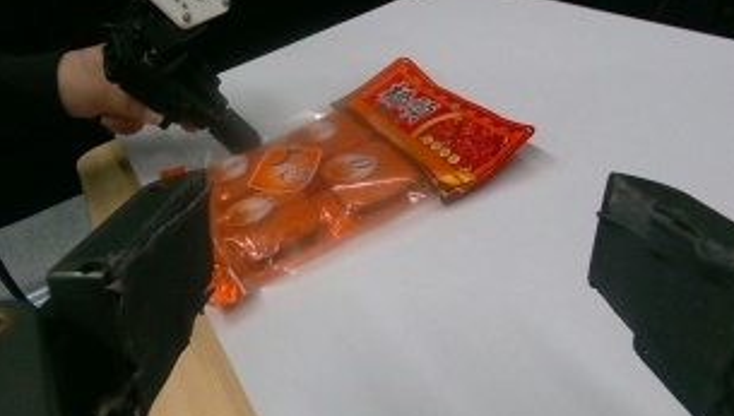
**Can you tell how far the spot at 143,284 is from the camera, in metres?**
Close to 0.07 meters.

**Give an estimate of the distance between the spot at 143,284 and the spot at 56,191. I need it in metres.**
About 1.59 meters, straight-line.

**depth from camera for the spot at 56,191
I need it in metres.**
The camera is 1.42 meters from the spot at 56,191.

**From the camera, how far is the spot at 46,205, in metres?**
Close to 1.43 meters.

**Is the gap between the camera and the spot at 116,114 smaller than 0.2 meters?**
No

